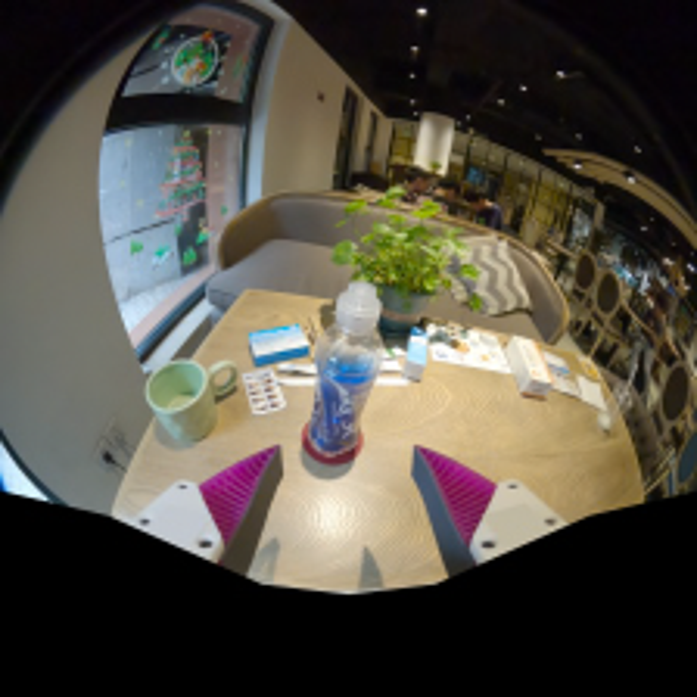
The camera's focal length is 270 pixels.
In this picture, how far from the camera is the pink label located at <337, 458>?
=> 34.4cm
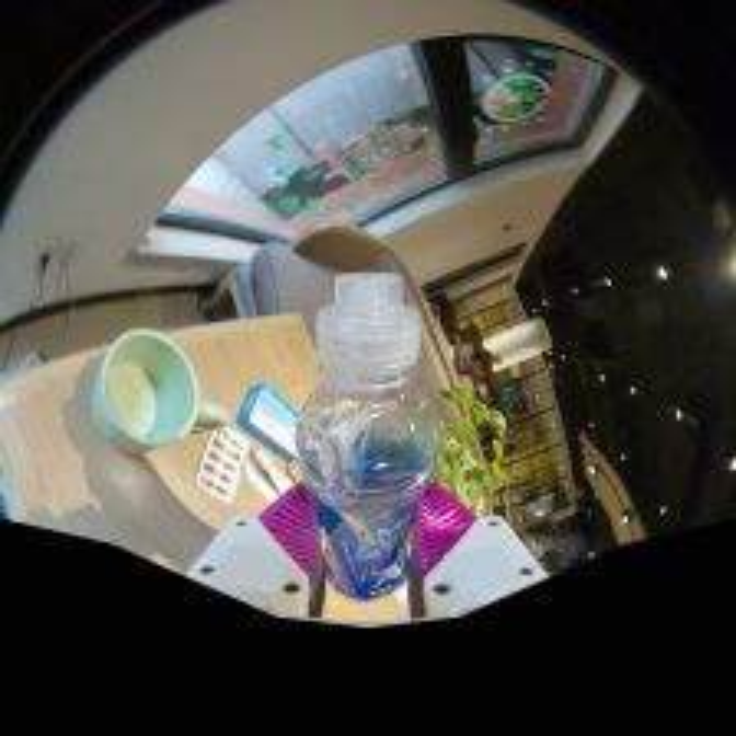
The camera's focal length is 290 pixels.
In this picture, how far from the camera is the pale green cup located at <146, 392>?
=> 23.2cm
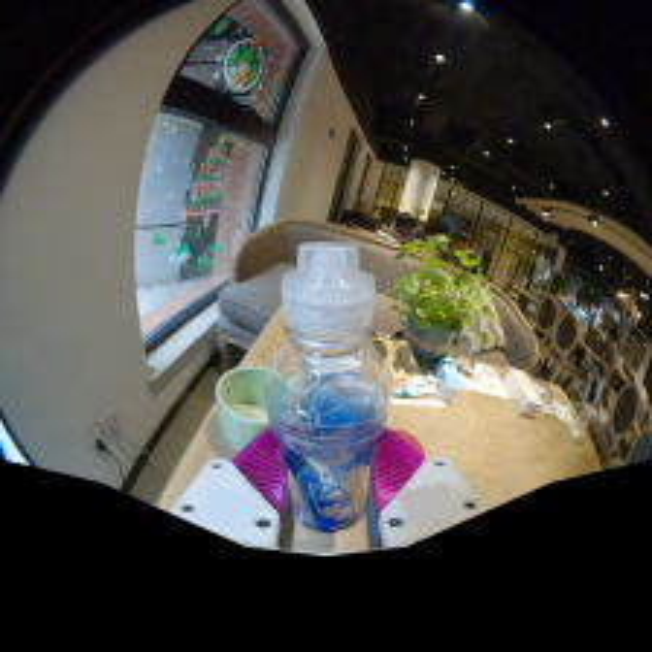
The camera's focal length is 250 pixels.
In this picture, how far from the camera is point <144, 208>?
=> 67.2cm
